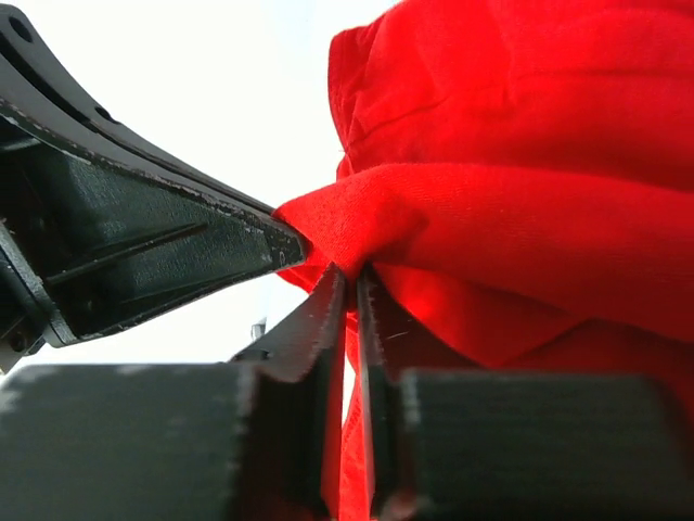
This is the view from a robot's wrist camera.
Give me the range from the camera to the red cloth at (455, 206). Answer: 125 millimetres
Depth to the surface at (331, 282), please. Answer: 129 millimetres
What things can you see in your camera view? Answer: Fabric, a black clamp-like part, and gripper fingers.
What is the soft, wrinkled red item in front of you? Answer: A piece of red cloth.
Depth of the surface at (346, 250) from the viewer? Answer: 141 millimetres
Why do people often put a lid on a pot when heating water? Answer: A lid keeps the heat in, so the water boils sooner.
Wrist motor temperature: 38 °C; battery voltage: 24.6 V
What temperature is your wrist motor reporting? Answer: My wrist motor is reporting 38 °C.
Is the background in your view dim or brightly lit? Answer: The background is very bright and looks washed out to white.
